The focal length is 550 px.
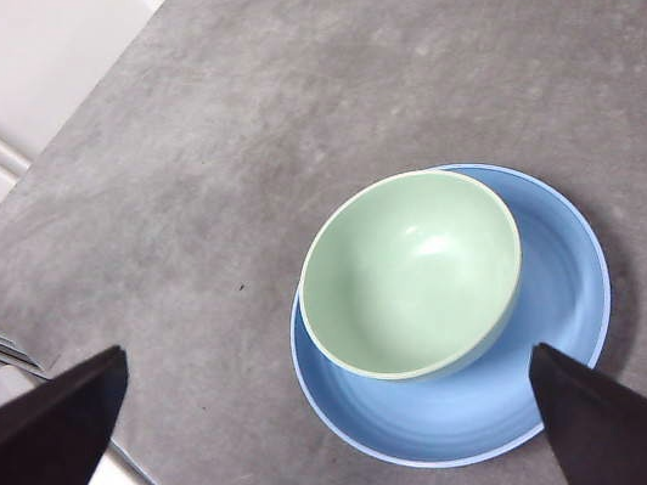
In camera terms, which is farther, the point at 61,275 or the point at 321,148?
the point at 61,275

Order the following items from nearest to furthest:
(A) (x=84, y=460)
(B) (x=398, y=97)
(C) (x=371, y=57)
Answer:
(A) (x=84, y=460) → (B) (x=398, y=97) → (C) (x=371, y=57)

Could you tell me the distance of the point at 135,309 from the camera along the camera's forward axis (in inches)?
19.89

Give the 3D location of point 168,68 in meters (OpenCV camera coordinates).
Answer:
(-0.204, -0.229, 0.720)

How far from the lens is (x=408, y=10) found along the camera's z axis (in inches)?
21.13

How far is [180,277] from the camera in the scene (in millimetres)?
498

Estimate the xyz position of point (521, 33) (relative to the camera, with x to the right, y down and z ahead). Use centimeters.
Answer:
(16.2, -17.2, 44.7)

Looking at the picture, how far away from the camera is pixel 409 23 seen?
525 millimetres

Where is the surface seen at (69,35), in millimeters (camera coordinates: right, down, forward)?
(-579, -473, 1254)

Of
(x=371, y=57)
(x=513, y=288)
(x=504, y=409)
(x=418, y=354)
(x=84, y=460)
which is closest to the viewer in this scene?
(x=84, y=460)

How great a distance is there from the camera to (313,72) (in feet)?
1.840

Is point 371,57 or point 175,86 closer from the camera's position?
point 371,57

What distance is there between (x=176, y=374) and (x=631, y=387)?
1.043 feet

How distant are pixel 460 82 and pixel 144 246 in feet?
1.105

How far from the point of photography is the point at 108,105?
0.749m

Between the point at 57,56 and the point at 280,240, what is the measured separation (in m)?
1.085

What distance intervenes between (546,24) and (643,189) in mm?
177

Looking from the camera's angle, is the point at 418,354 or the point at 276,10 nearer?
the point at 418,354

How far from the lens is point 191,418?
1.350 ft

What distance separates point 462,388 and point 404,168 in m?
0.185

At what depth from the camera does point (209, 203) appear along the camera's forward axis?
0.533 metres

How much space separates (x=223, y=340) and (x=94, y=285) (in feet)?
0.640

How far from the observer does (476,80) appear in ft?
1.461
